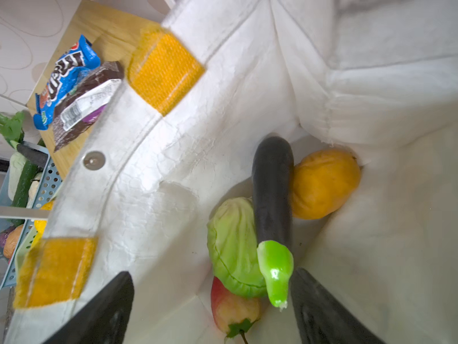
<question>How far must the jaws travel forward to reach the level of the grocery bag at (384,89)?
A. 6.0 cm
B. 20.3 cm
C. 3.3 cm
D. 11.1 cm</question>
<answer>C</answer>
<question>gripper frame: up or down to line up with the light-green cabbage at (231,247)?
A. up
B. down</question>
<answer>B</answer>
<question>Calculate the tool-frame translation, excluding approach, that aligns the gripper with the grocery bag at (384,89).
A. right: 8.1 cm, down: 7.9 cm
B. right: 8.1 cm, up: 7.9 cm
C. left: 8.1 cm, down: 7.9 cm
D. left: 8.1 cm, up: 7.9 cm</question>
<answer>B</answer>
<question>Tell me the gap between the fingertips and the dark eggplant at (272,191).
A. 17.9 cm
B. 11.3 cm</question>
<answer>B</answer>
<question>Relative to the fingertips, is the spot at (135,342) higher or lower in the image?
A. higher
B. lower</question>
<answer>B</answer>
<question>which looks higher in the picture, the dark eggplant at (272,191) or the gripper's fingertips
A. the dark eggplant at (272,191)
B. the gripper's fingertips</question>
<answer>A</answer>
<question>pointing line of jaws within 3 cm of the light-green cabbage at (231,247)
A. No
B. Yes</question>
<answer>A</answer>
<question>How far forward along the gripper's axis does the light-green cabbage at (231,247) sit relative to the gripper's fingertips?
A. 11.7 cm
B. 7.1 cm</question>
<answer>B</answer>
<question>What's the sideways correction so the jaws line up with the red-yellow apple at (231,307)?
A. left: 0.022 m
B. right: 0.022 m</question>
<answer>B</answer>
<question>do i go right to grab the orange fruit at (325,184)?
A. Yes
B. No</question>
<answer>A</answer>
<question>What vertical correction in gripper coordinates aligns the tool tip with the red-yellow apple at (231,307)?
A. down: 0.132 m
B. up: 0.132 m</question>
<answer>A</answer>
